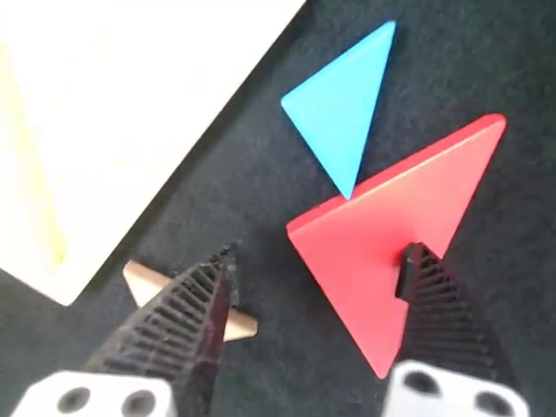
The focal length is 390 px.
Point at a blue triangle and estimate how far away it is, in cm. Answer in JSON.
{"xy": [343, 105], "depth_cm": 10.6}
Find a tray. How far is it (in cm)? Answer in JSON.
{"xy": [130, 114], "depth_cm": 10.8}
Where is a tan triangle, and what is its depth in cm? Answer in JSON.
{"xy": [142, 281], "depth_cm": 12.8}
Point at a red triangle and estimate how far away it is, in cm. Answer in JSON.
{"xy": [394, 217], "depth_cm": 12.1}
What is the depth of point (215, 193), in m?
0.124
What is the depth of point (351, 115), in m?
0.107
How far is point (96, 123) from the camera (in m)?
0.109
